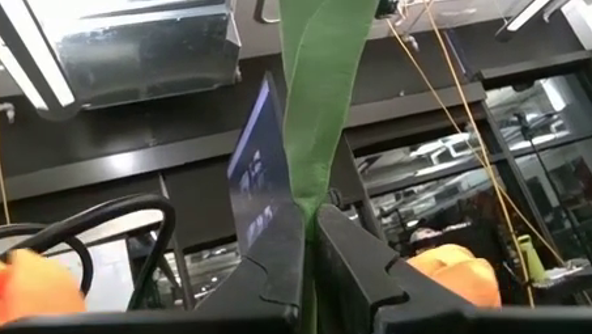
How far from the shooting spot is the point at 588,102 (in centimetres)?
444.8

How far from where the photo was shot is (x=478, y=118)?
402.2cm

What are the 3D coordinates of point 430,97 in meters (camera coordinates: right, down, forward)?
(1.203, -0.625, 3.833)

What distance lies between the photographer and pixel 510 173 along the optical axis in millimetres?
3902

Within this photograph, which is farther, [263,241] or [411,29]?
[411,29]

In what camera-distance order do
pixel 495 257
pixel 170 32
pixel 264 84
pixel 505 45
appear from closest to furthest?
pixel 264 84
pixel 495 257
pixel 170 32
pixel 505 45

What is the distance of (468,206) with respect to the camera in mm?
3767

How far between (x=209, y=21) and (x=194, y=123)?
41.41 inches

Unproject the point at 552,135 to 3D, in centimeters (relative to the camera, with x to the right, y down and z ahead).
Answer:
(249.8, -31.0, 422.3)

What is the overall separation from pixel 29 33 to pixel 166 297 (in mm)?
2027

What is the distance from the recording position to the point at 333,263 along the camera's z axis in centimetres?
8.1

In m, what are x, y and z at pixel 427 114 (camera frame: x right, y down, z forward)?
(1.176, -0.471, 3.829)

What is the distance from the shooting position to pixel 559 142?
4210mm

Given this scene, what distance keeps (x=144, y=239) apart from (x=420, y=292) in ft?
10.696

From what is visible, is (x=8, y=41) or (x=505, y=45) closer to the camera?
(x=8, y=41)

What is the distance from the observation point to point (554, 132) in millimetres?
4237

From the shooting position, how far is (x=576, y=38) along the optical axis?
4542 millimetres

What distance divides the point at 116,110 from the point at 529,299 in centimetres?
298.0

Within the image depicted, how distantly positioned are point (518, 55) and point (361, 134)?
197.5 cm

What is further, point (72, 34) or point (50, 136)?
point (50, 136)

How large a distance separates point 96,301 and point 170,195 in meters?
0.900

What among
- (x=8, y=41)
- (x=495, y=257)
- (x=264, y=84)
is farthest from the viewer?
(x=495, y=257)

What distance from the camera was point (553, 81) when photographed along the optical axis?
445.1cm
